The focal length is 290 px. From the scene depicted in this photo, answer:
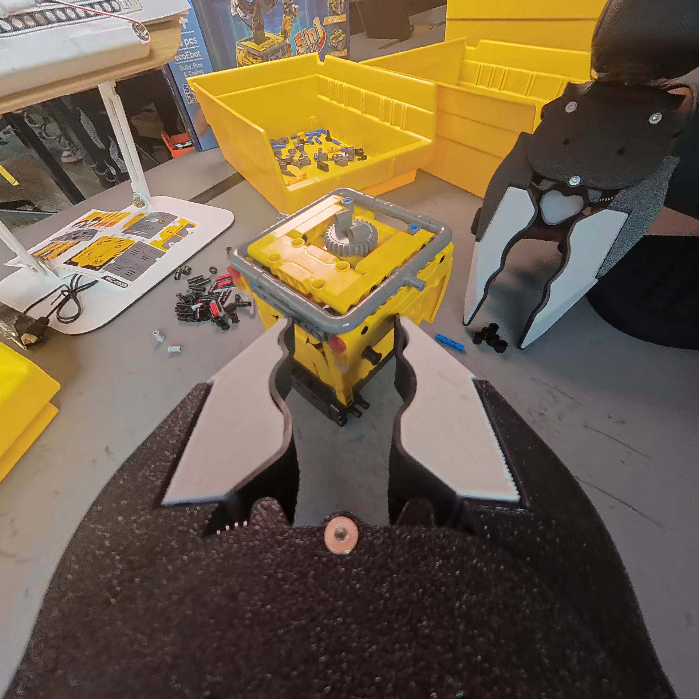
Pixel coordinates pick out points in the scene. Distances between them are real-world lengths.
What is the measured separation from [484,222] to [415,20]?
108.0 cm

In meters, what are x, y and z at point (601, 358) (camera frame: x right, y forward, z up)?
(0.191, 0.222, -0.007)

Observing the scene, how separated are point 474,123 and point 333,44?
38.6 cm

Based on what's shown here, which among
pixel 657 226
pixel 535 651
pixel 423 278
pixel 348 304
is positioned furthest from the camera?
pixel 657 226

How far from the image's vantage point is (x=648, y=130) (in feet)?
0.551

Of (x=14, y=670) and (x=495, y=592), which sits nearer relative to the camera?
(x=495, y=592)

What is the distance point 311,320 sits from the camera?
0.420ft

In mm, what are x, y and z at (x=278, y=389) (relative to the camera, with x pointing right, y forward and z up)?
(-22, 93, -12)

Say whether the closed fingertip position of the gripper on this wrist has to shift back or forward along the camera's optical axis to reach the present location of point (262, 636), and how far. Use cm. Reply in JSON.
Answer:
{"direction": "back", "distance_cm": 11.2}

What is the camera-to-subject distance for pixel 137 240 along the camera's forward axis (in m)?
0.332

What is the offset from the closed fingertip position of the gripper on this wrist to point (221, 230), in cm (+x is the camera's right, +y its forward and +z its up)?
(-15.5, 20.3, 13.0)

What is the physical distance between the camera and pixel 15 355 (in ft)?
0.584

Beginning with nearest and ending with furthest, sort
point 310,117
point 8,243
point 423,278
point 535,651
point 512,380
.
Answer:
point 535,651 → point 423,278 → point 512,380 → point 8,243 → point 310,117

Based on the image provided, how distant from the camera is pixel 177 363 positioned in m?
0.243

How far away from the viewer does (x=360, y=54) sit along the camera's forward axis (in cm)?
67.3

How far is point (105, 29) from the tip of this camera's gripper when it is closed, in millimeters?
310

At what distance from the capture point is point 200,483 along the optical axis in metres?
0.064

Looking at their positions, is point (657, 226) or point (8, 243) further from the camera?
point (657, 226)

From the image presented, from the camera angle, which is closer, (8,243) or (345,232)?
(345,232)

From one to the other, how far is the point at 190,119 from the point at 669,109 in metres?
0.597

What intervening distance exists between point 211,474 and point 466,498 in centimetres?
5.6

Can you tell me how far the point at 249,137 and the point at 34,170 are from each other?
123.38 inches

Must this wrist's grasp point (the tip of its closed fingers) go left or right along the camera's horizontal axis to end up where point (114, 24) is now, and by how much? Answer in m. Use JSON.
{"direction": "left", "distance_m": 0.186}

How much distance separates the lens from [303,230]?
6.35 inches

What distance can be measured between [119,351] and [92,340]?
0.035 metres

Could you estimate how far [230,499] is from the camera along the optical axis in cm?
6.2

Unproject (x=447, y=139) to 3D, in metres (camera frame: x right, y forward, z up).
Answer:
(0.120, 0.361, 0.259)
